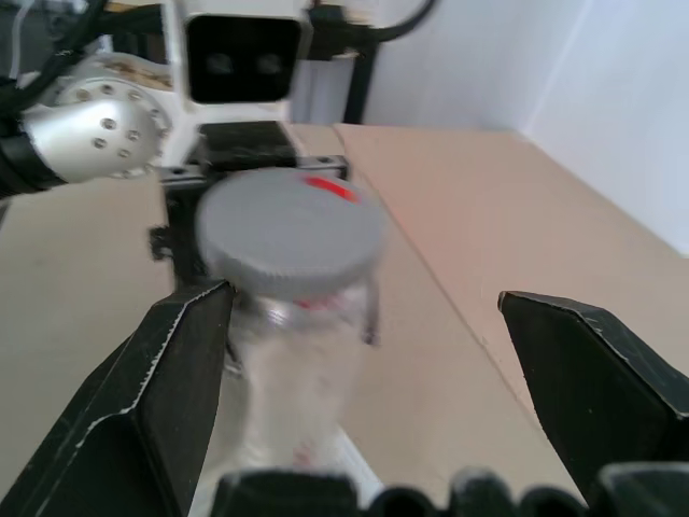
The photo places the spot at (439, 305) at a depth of forty-two centimetres.
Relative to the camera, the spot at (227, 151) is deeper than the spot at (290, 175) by two centimetres.
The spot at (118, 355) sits six centimetres from the camera.
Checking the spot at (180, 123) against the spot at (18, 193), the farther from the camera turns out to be the spot at (18, 193).
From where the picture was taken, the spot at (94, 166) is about twenty-three centimetres away.
